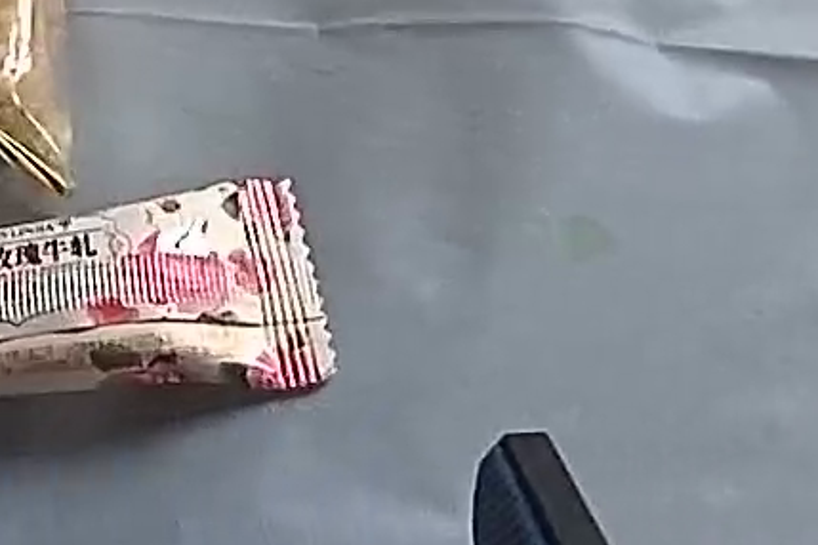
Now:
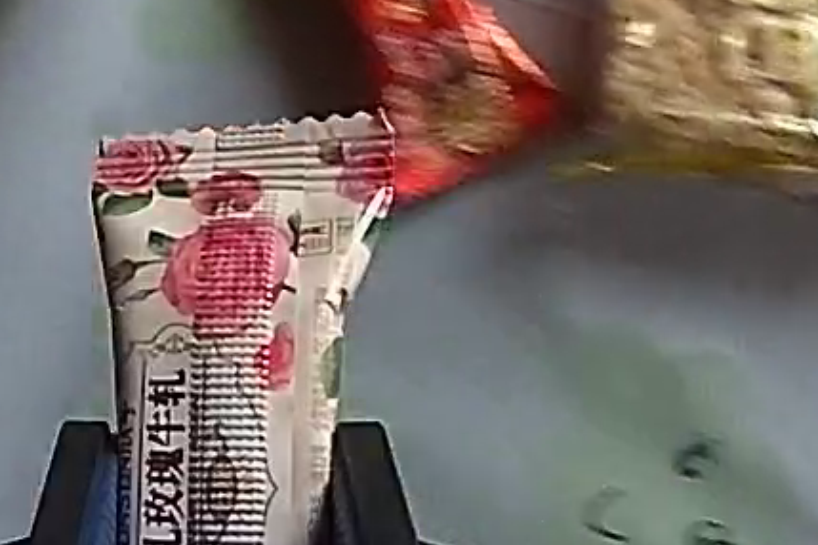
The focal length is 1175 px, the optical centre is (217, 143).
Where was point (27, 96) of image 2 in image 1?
out of view
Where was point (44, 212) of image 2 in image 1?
out of view
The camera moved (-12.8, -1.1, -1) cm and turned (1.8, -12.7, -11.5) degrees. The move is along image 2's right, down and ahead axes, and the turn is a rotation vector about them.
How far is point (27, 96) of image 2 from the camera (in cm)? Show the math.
In image 1: out of view, so can't triangulate
Depth ≈ 23.8 cm
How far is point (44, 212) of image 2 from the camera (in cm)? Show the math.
In image 1: out of view, so can't triangulate
Depth ≈ 22.9 cm
